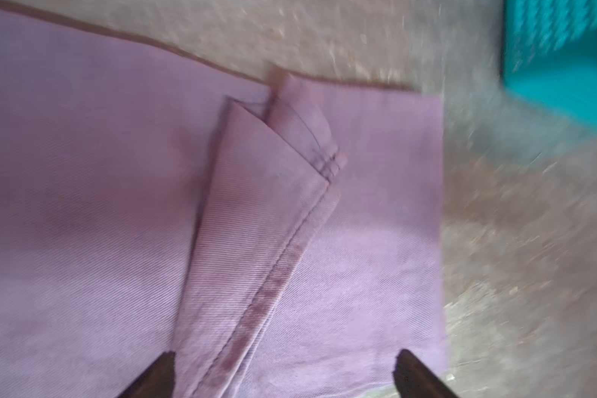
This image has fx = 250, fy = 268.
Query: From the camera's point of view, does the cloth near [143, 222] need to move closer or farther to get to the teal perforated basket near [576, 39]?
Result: farther
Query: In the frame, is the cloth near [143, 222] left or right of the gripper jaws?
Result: left
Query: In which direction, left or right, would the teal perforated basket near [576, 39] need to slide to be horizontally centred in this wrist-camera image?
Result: left
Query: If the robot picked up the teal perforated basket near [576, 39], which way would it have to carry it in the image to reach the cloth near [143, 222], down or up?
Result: down
